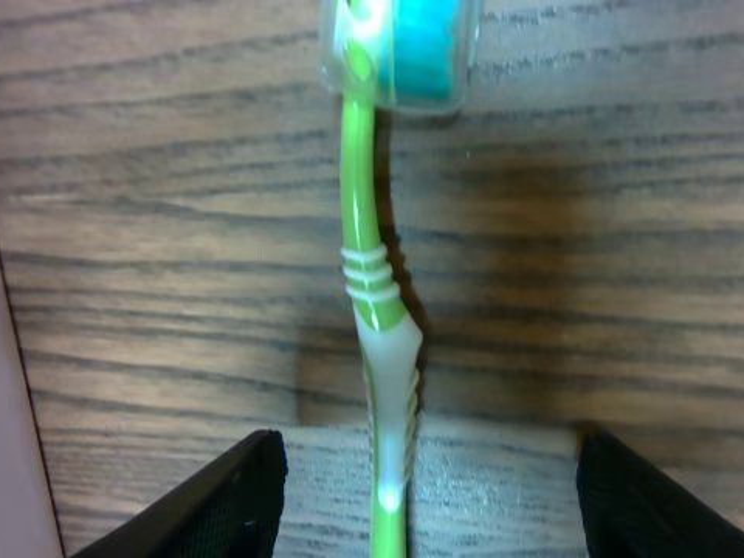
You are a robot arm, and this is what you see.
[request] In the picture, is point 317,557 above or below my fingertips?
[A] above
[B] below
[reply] B
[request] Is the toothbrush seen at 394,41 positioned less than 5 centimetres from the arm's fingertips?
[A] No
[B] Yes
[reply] A
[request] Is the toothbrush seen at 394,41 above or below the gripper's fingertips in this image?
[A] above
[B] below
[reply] A
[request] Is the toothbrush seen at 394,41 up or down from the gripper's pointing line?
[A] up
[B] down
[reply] A
